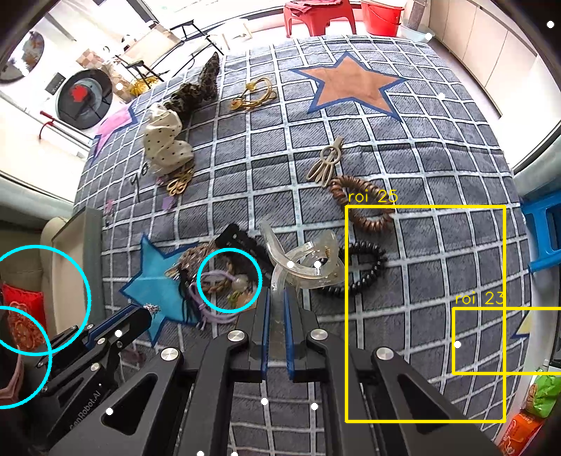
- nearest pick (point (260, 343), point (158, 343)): point (260, 343)
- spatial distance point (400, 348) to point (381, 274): 68 mm
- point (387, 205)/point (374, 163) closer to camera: point (387, 205)
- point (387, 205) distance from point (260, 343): 143 mm
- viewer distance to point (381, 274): 161 mm
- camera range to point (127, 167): 272 mm
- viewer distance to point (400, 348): 143 mm
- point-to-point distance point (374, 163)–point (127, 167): 346 mm
